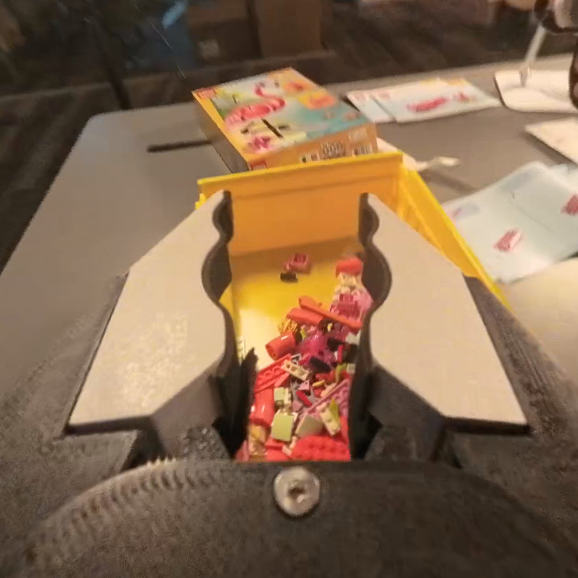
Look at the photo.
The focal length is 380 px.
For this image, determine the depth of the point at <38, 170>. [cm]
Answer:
193.9
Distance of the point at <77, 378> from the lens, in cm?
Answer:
7.3
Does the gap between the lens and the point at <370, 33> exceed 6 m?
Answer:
No
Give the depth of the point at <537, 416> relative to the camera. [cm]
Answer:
6.6
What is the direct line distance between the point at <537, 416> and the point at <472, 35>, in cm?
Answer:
354.7
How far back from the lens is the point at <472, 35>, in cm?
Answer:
263.2
